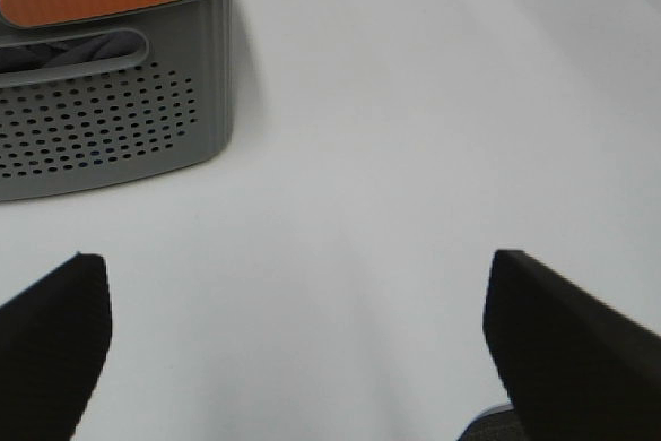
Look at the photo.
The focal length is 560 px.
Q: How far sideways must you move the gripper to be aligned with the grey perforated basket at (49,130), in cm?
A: The sideways correction needed to align the end effector with the grey perforated basket at (49,130) is 16.0 cm left.
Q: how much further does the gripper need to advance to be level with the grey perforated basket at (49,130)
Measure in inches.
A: The approach depth from the fingertips to the grey perforated basket at (49,130) is about 9.8 in.
